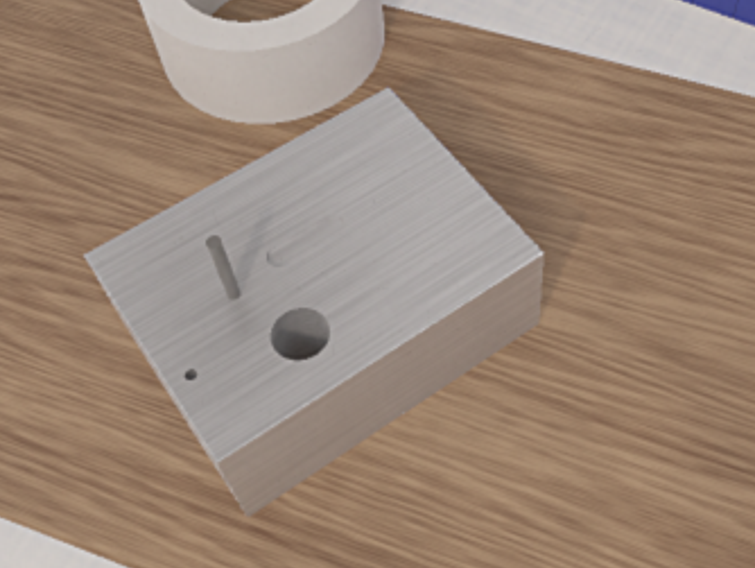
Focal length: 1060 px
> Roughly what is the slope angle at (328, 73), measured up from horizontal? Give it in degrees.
90°
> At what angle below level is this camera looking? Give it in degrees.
58°
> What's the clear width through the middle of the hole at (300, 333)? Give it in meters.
0.02 m
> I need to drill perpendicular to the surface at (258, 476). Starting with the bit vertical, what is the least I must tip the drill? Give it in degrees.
90°
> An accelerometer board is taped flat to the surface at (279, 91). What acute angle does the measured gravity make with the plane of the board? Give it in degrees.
0°
